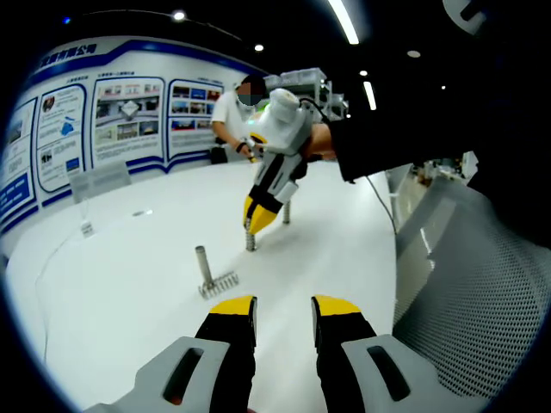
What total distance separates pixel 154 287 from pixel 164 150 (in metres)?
2.26

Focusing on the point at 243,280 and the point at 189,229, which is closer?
the point at 243,280

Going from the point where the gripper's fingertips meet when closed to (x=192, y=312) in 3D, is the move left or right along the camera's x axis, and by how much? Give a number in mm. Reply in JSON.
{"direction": "left", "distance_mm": 103}

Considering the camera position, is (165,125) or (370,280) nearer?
(370,280)

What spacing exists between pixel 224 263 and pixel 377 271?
0.23m

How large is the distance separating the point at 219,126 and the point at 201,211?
3.384ft

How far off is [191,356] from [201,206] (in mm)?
469

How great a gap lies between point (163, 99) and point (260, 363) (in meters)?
2.52

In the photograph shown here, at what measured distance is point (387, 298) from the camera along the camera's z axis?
18.9 centimetres

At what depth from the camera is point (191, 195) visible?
1.841 feet

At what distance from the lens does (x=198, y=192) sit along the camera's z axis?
0.60m

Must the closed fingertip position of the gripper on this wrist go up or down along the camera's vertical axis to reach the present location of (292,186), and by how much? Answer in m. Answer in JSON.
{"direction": "up", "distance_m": 0.092}

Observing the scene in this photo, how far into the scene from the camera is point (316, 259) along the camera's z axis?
0.28 meters

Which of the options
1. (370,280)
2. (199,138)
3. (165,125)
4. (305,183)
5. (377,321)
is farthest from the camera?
(199,138)

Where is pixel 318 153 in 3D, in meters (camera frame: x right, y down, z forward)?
(0.056, -0.086, 0.258)

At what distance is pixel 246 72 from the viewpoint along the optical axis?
2518 millimetres

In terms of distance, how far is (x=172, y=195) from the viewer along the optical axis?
56.0 cm

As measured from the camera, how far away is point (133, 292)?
169 mm

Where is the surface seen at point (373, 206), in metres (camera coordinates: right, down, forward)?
(0.285, -0.015, 0.512)

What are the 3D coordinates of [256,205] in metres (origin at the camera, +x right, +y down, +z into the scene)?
(-0.036, -0.010, 0.277)

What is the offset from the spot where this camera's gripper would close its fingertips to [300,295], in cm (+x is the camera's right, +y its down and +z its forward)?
(2.1, 4.4, 9.0)

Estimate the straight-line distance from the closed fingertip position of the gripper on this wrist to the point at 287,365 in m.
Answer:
0.08

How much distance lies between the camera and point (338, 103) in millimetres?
2941

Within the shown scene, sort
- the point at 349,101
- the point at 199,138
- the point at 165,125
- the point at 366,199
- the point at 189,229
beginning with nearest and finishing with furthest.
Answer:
the point at 189,229 < the point at 366,199 < the point at 165,125 < the point at 199,138 < the point at 349,101

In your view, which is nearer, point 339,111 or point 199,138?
point 199,138

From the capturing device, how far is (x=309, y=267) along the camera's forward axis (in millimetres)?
257

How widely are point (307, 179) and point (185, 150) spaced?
2.01 m
